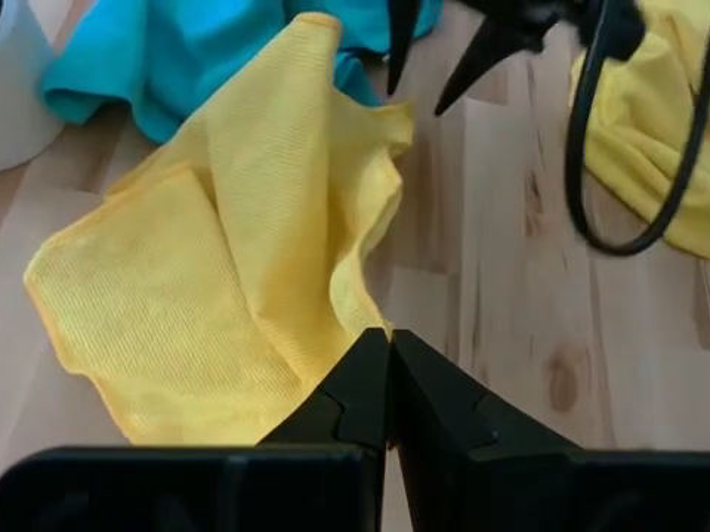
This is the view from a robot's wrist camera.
From the viewpoint of this photo, the spot at pixel [580, 475] is 3.6 cm away.
The 3D distance between the spot at pixel [173, 110] and the spot at pixel [33, 311] comes to 14.1 cm.
When the spot at pixel [15, 314] and the spot at pixel [227, 34] are compared by camera distance, the farther is the spot at pixel [227, 34].
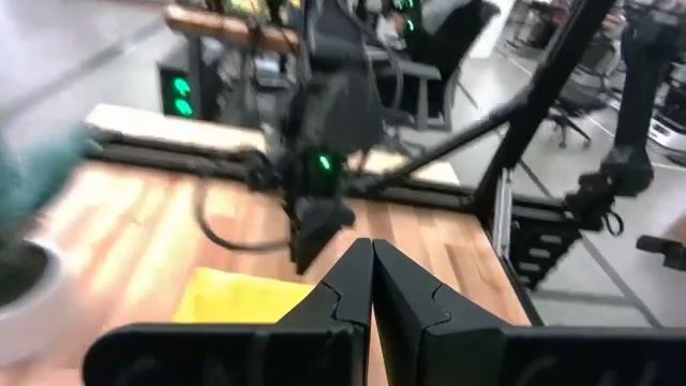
From the viewpoint of this photo, the spot at pixel [164, 228] is 50.3 cm away.
The 3D distance between the spot at pixel [183, 92] and the spot at pixel [114, 211] comes to 169.4 cm.
When the spot at pixel [660, 43] and the spot at pixel [147, 20] are compared by camera distance, the farther is the spot at pixel [147, 20].
